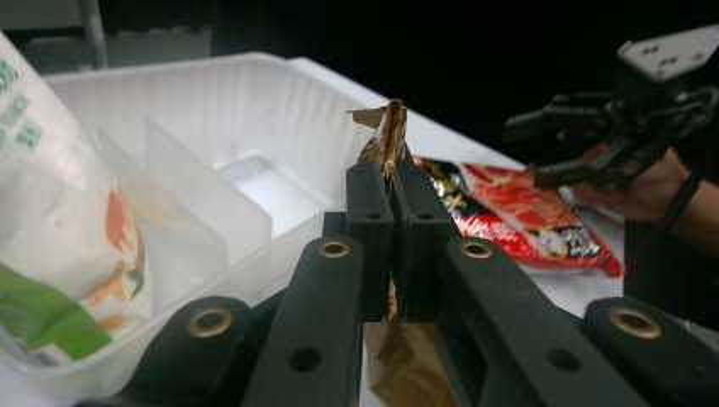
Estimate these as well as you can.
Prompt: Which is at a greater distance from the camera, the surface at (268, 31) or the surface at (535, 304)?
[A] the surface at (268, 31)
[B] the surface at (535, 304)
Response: [A] the surface at (268, 31)

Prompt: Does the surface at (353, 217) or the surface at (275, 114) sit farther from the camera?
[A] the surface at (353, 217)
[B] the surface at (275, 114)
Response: [B] the surface at (275, 114)

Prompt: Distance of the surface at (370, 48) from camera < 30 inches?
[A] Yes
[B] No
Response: [B] No

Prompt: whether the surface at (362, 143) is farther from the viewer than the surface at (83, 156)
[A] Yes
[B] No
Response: [A] Yes

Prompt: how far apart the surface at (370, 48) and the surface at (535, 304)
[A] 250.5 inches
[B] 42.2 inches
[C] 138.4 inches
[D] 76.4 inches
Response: [B] 42.2 inches

